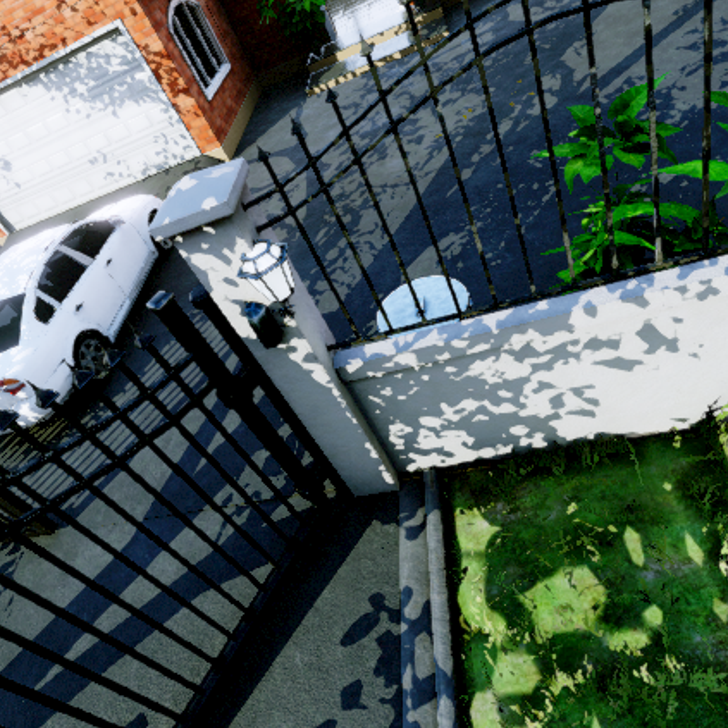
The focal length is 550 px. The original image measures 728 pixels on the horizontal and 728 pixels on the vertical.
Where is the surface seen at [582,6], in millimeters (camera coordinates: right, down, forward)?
(797, -1323, 2007)

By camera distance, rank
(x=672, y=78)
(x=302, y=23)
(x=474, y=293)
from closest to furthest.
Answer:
1. (x=474, y=293)
2. (x=672, y=78)
3. (x=302, y=23)

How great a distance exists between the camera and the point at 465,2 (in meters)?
2.00

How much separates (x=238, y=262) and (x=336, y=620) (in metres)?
2.41

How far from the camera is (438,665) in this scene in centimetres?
326

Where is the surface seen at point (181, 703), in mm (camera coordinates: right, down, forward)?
(-1200, 2185, 3650)

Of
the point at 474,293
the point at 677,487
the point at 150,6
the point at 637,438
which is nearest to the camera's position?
the point at 677,487

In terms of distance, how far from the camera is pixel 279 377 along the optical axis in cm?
329

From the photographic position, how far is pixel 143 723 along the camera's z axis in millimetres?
3645

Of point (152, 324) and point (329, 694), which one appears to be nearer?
point (329, 694)

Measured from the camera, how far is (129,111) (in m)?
9.63

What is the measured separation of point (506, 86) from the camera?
796 centimetres

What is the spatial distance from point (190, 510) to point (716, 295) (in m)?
4.06

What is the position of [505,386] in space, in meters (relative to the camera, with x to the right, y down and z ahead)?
(0.85, 0.12, 3.47)

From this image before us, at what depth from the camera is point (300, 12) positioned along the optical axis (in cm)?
1085

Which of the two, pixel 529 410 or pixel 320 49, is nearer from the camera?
pixel 529 410

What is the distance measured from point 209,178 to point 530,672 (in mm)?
3067

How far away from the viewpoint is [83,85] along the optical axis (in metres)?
9.30

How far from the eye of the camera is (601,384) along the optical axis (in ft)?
11.3

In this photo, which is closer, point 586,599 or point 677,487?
point 586,599

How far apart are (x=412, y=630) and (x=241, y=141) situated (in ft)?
32.8

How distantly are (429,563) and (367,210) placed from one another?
4.70 m

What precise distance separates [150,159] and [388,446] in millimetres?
9007
